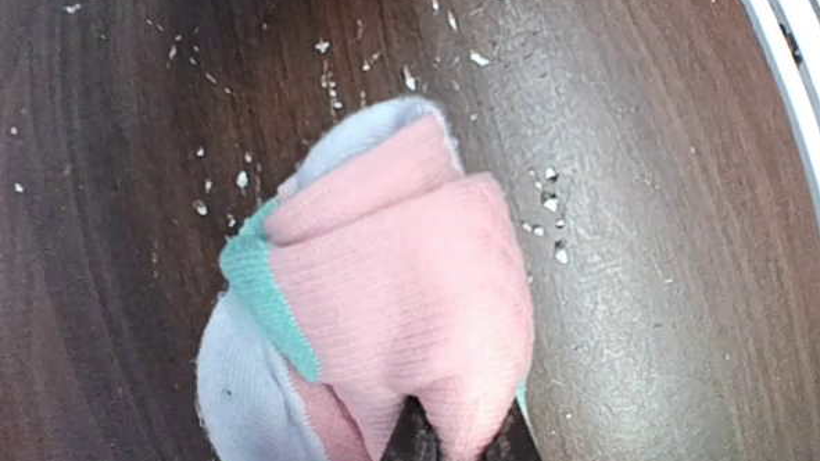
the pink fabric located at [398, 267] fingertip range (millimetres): 41
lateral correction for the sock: left
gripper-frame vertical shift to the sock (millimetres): 36 up
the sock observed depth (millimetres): 78
